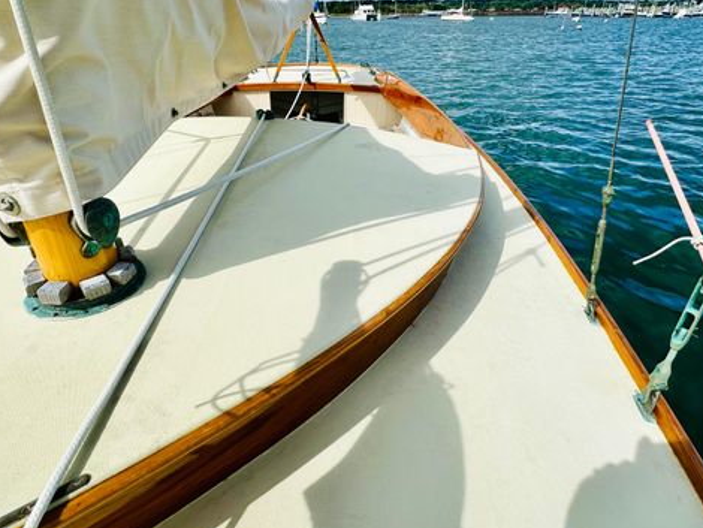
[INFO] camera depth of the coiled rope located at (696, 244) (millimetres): 844
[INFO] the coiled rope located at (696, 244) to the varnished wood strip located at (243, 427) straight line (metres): 0.828
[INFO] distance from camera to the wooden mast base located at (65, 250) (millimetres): 942
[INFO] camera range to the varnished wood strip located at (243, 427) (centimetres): 86.3
